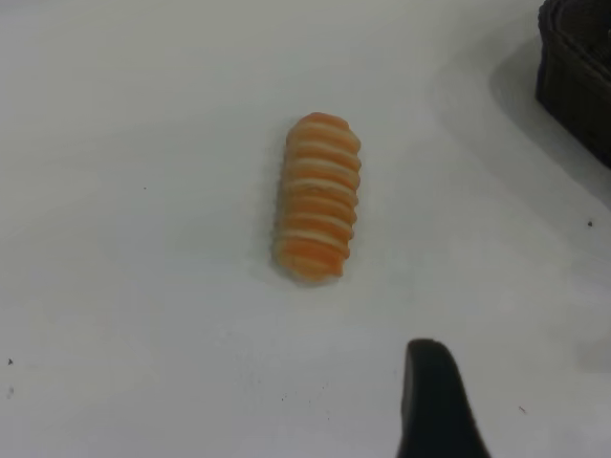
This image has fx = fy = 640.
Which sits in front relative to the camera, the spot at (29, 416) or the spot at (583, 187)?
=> The spot at (29, 416).
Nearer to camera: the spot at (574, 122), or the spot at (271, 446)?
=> The spot at (271, 446).
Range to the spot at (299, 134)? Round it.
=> Approx. 53 centimeters.
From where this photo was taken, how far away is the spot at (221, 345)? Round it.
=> Approx. 47 centimeters.
